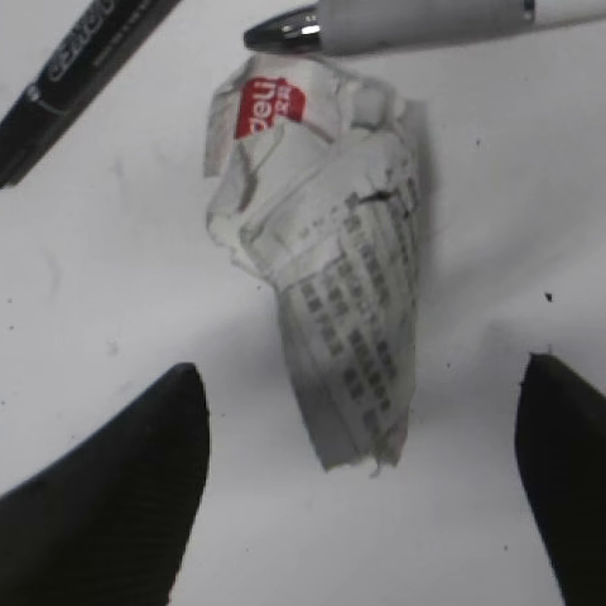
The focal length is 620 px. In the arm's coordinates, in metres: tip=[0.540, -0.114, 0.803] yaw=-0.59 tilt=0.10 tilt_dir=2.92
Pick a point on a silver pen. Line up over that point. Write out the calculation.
Silver pen: at (418, 19)
Going straight down, the gripper lands at: (364, 410)
Offset right in the image ≈ 0.008 m
Offset up in the image ≈ 0.068 m
Image right, in the arm's axes = (cos(yaw), sin(yaw)) = (cos(-0.59), sin(-0.59)) = (0.831, -0.556)
Image up, in the arm's axes = (-sin(yaw), cos(yaw)) = (0.556, 0.831)
Move = offset right × image right + offset up × image up = 0.008 × (0.831, -0.556) + 0.068 × (0.556, 0.831) = (0.044, 0.052) m
New position = tip + move = (0.540, -0.114) + (0.044, 0.052) = (0.584, -0.062) m
Distance to move = √(0.044² + 0.052²) = 0.068 m
Lined up already (within 0.02 m)? 0.068 ≥ 0.02, so no
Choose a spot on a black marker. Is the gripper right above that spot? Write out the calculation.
Black marker: at (71, 65)
Going straight down, the gripper lands at: (364, 410)
Offset right in the image ≈ -0.060 m
Offset up in the image ≈ 0.060 m
Image right, in the arm's axes = (cos(yaw), sin(yaw)) = (cos(-0.59), sin(-0.59)) = (0.831, -0.556)
Image up, in the arm's axes = (-sin(yaw), cos(yaw)) = (0.556, 0.831)
Move = offset right × image right + offset up × image up = -0.060 × (0.831, -0.556) + 0.060 × (0.556, 0.831) = (-0.016, 0.083) m
New position = tip + move = (0.540, -0.114) + (-0.016, 0.083) = (0.524, -0.031) m
Distance to move = √((-0.016)² + 0.083²) = 0.085 m
Lined up (within 0.02 m)? 0.085 ≥ 0.02, so no
